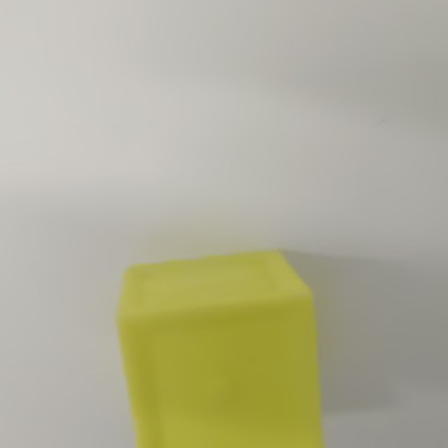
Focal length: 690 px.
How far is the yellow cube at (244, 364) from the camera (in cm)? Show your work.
Physical span ≈ 5.4 cm
Edge pixels: (127, 378), (316, 357)
Apparent span = √((316 - 127)² + (378 - 357)²) = 190 px
Depth = focal length · physical span / apparent span = 690 · 5.4 / 190 = 19.6 cm
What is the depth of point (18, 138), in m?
0.23
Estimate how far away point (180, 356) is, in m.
0.20
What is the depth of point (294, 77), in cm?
22.1
